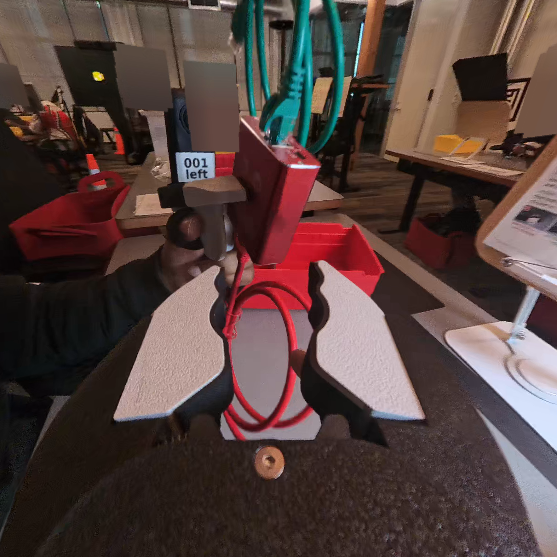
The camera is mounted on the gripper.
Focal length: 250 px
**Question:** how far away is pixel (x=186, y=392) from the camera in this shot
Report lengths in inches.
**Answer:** Depth: 2.5 inches.

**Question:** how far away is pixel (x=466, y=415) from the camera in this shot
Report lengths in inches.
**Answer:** Depth: 2.5 inches.

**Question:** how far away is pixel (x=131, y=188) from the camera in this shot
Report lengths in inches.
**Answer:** Depth: 38.6 inches.

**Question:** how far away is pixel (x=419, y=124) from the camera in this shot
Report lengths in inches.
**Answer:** Depth: 184.7 inches.

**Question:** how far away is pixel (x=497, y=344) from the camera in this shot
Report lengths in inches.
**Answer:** Depth: 17.5 inches.

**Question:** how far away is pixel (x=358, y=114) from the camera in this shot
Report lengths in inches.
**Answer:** Depth: 123.4 inches.

